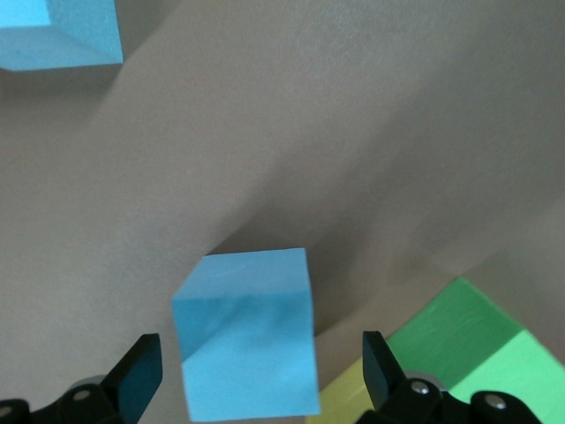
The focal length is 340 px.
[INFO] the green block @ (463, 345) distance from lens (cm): 16
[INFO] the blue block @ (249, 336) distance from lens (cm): 14
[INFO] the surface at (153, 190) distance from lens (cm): 19
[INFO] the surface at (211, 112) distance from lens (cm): 19
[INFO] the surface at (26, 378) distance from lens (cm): 22
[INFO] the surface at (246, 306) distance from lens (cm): 14
